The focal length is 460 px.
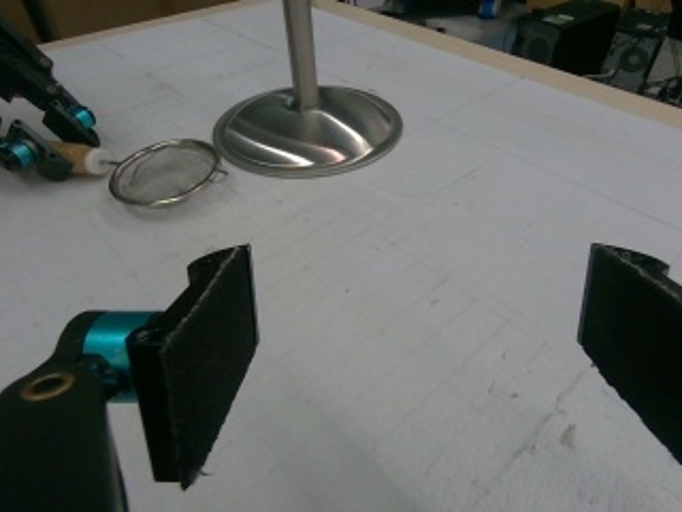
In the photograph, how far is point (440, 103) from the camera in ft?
1.296

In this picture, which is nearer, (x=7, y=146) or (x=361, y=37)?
(x=7, y=146)

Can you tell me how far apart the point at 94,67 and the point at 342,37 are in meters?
0.262

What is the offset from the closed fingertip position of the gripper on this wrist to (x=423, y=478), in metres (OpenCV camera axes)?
(0.014, 0.073, 0.055)

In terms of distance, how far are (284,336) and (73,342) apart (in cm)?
14.7

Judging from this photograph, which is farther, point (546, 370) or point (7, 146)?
point (7, 146)

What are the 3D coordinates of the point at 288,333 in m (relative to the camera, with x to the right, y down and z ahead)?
(-0.024, 0.037, 0.220)

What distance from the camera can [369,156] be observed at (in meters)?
0.327

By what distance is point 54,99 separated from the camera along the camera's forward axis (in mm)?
325

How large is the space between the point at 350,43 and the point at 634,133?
0.309 meters

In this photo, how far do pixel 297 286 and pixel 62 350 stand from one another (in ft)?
0.556

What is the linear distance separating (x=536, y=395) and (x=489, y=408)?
0.021m

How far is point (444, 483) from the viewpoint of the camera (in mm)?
165

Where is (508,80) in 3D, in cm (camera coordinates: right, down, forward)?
(15.8, -16.6, 42.7)

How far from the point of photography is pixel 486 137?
1.143 ft

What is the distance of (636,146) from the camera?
1.081 feet

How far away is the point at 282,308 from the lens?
0.232m

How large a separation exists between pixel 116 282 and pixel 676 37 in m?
3.110

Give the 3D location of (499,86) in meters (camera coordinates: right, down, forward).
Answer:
(0.147, -0.156, 0.417)

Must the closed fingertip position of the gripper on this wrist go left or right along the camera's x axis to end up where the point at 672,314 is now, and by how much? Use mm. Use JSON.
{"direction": "right", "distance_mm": 38}

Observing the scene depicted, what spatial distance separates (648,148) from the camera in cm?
32.7

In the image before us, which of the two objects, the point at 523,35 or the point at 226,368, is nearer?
the point at 226,368

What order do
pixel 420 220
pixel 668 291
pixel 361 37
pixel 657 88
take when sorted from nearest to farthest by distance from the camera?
1. pixel 668 291
2. pixel 420 220
3. pixel 361 37
4. pixel 657 88

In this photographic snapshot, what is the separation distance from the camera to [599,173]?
30.5cm

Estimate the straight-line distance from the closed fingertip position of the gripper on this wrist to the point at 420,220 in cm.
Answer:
17.2

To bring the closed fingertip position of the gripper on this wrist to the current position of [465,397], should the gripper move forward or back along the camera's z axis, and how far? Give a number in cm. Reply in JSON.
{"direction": "forward", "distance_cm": 7.8}

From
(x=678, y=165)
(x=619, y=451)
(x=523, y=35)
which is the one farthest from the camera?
(x=523, y=35)
